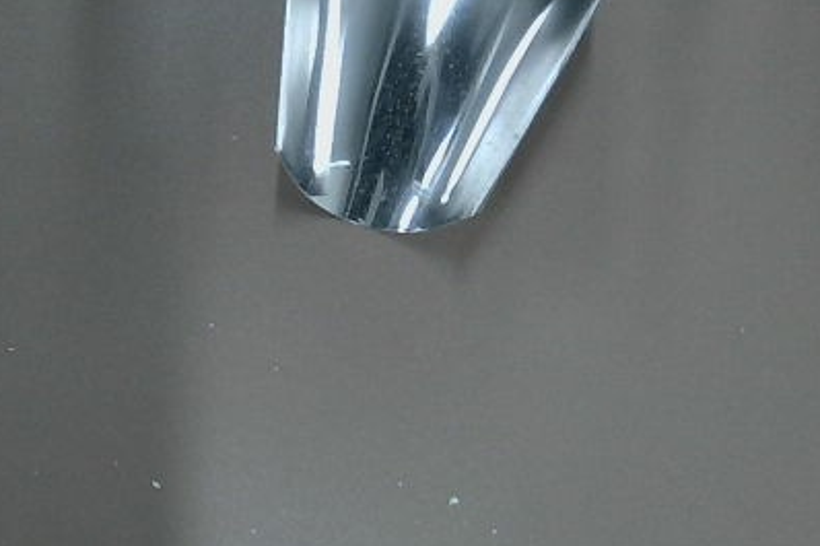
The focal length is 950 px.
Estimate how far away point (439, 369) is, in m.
0.33
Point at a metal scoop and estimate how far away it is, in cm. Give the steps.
Location: (456, 29)
Endpoints: (282, 30), (572, 51)
Apparent span = sqrt((572 - 282)^2 + (51 - 30)^2) = 291 px
Real span: about 8.8 cm
Depth = focal length * real span / apparent span = 950 * 8.8 / 291 = 28.7 cm
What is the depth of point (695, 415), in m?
0.32
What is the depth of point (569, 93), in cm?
31.8
